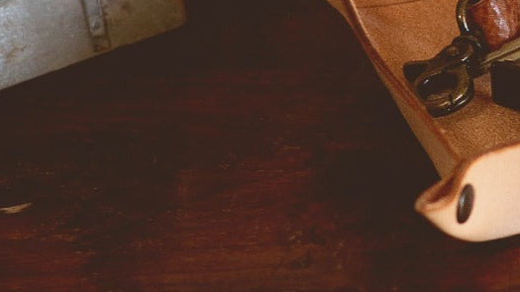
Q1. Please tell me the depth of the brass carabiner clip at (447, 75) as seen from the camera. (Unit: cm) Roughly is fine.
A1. Roughly 55 centimeters from the viewpoint.

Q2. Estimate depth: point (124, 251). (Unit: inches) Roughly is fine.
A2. Roughly 21 inches from the viewpoint.

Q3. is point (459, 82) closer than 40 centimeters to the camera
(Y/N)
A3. N

